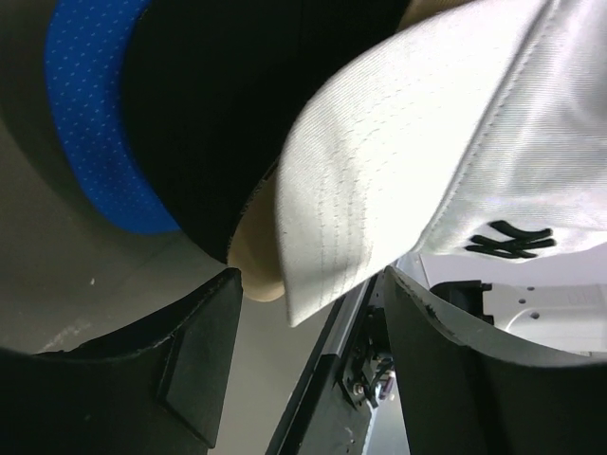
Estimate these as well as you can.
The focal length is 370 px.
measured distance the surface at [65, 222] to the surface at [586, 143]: 0.230 m.
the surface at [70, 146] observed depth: 0.155 m.
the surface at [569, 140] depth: 0.129 m.
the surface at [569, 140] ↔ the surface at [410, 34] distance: 0.070 m.
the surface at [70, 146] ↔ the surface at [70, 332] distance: 0.092 m.
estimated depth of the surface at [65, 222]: 0.187 m.
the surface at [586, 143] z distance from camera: 0.129 m.
